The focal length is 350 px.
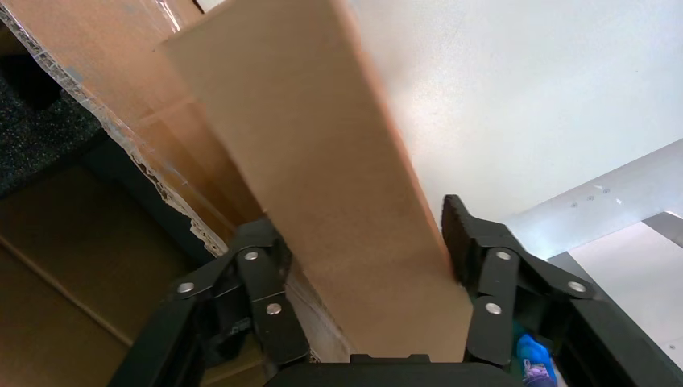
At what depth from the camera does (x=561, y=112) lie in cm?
38.5

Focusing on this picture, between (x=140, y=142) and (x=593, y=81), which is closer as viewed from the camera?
(x=140, y=142)

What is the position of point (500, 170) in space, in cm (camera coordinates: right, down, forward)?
(18.8, -3.2, 41.6)

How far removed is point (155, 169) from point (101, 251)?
1.073 feet

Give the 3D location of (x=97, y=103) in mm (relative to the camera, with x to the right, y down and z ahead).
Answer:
(-104, -40, 147)

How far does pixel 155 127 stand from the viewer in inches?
6.90

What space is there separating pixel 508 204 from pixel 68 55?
17.35 inches

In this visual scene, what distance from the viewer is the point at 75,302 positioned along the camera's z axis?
37.1cm

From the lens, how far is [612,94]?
14.77 inches

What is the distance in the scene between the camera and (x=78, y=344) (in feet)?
1.191

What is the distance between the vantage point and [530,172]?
41.6cm

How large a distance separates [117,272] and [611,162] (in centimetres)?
60.4

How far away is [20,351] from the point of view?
322mm

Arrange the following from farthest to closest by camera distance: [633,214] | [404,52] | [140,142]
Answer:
[633,214]
[404,52]
[140,142]

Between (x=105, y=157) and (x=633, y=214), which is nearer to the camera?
(x=105, y=157)

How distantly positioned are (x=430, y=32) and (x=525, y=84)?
0.388 feet

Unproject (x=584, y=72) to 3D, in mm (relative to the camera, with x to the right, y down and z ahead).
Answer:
(255, -132, 366)

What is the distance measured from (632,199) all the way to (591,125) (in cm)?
60.6

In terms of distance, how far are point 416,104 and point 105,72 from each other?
29.7 centimetres

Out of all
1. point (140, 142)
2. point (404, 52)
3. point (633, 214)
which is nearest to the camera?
point (140, 142)

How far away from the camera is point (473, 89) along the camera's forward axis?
1.235 feet

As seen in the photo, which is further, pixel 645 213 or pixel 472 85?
pixel 645 213

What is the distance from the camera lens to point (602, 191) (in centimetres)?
80.9
